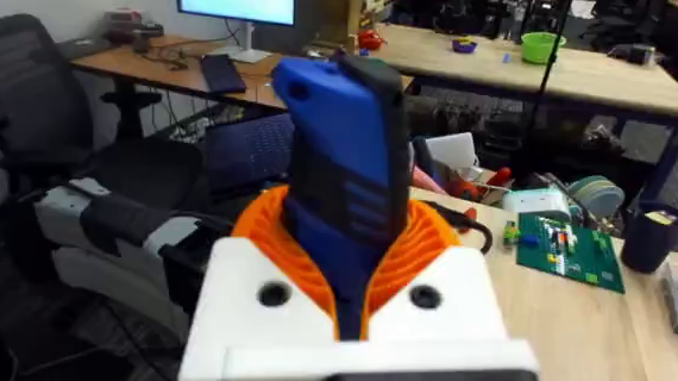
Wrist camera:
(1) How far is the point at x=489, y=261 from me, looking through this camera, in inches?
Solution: 28.4 in
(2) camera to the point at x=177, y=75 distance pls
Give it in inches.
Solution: 68.3 in
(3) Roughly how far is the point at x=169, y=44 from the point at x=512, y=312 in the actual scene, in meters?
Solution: 2.041 m
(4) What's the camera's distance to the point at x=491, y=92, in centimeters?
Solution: 198.6 cm
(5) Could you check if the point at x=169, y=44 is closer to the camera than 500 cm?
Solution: Yes
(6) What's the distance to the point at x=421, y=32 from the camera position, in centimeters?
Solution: 270.2 cm
